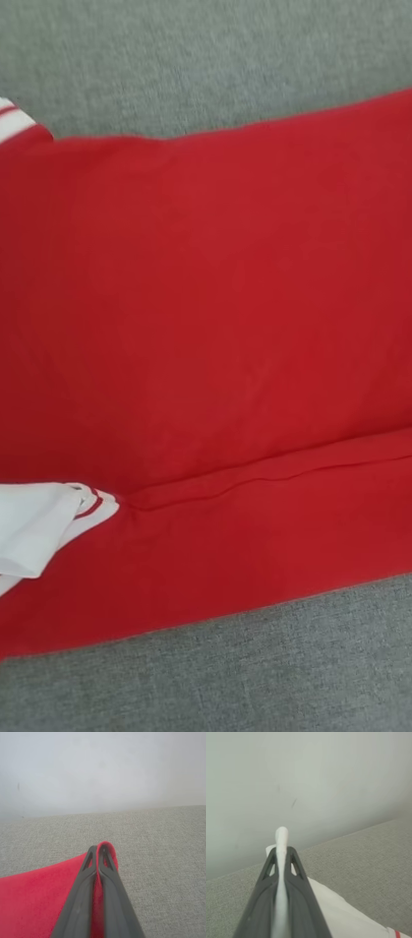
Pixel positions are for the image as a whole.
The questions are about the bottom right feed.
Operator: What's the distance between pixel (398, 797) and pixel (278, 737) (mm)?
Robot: 388 mm
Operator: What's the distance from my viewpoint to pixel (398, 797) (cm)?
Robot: 53 cm
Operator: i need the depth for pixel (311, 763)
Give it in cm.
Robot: 32 cm
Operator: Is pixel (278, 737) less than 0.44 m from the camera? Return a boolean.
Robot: true
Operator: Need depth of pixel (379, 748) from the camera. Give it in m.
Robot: 0.39 m
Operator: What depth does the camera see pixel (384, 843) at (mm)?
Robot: 310 mm
